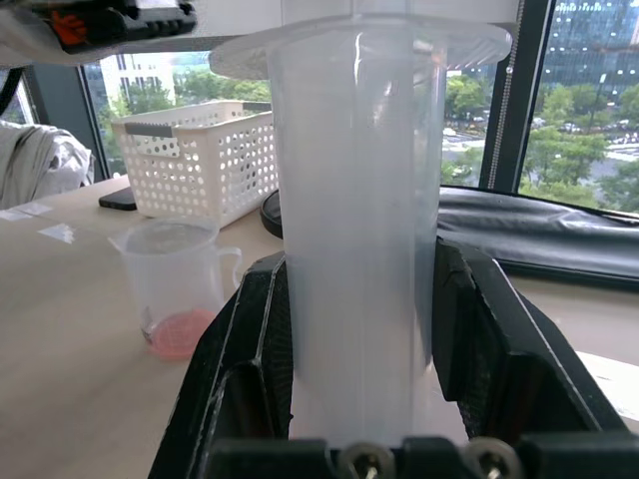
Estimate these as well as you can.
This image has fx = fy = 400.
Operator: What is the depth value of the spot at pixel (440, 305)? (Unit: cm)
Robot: 8.0 cm
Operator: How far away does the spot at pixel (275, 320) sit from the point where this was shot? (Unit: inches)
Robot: 3.0 in
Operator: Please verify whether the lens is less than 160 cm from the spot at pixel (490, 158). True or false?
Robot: true
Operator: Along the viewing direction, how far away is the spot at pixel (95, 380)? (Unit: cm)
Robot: 27.0 cm
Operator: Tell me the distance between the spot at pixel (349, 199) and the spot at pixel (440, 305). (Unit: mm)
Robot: 29 mm
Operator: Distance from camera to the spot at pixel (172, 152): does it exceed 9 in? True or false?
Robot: true
